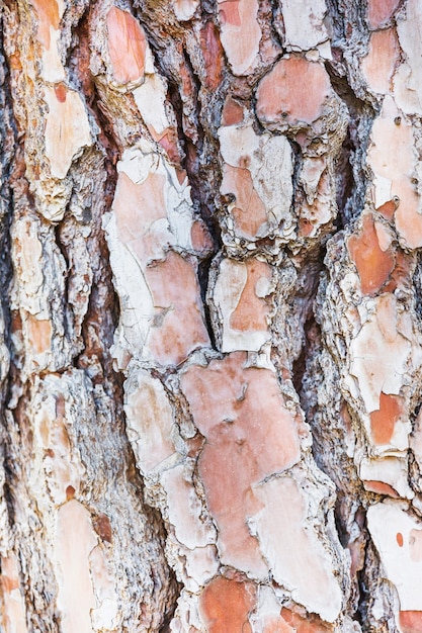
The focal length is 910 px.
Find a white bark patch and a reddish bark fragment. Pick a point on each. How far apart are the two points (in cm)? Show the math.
White bark patch: pixel (296, 548), depth ≈ 45.3 cm
Reddish bark fragment: pixel (238, 445), depth ≈ 46.3 cm
Difference in the image plane ≈ 5.8 cm
Depth difference = 46.3 − 45.3 = 1.0 cm
Straight-line distance = √(difference in the image plane² + depth difference²) = √(5.8² + 1.0²) = 5.9 cm
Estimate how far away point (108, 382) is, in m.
0.491
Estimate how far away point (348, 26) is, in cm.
48.2
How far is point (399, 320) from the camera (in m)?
0.461
